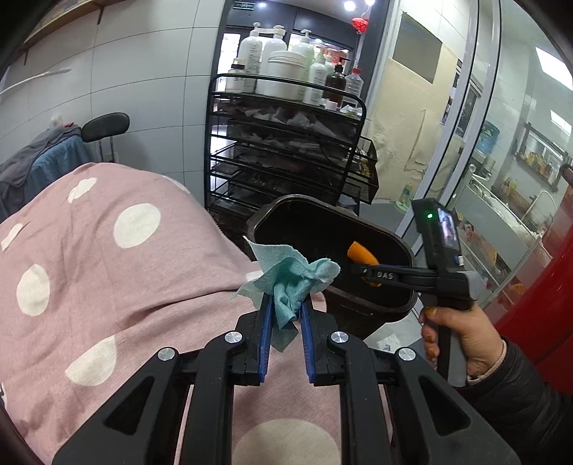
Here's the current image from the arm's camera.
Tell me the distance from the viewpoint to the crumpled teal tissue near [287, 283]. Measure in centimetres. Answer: 11.4 centimetres.
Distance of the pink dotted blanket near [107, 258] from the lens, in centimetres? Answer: 19.1 centimetres.
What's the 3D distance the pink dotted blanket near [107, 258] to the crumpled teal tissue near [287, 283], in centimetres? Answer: 22.2 centimetres.
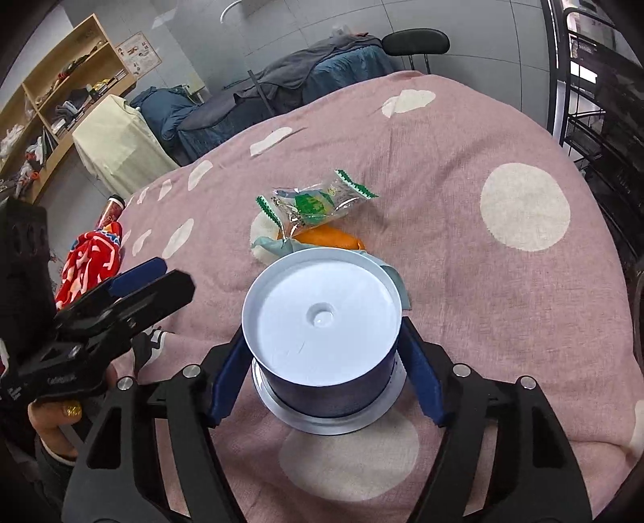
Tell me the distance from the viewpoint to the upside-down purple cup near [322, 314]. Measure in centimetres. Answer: 9.6 centimetres.
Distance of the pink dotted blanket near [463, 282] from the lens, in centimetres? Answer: 13.1 centimetres.
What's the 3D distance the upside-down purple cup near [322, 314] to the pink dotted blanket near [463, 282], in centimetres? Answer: 9.1 centimetres.
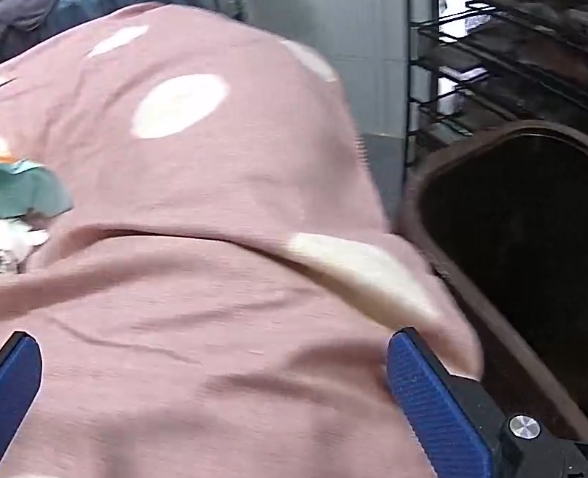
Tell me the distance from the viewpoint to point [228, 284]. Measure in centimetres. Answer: 17.2 centimetres.
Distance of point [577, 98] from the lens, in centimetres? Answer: 50.2 centimetres.
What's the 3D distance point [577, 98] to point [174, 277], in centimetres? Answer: 58.5 centimetres.
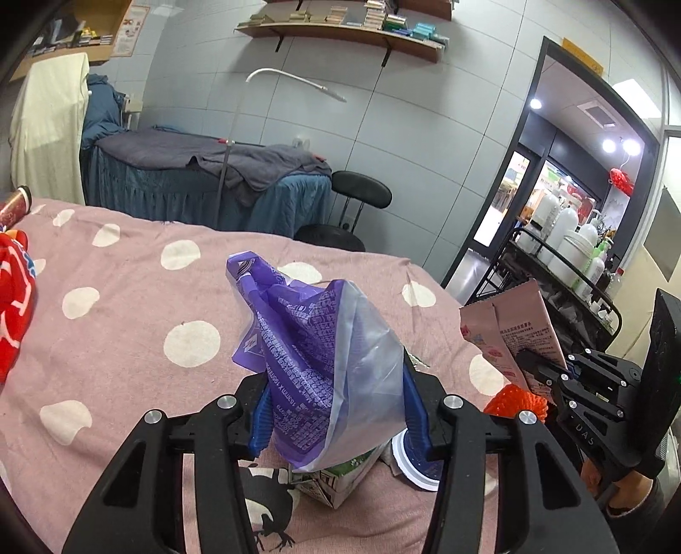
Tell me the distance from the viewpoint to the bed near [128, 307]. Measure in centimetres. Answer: 25.8 centimetres.
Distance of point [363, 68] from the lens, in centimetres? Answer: 102.1 centimetres.
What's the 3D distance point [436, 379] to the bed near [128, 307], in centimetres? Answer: 35.9 centimetres.
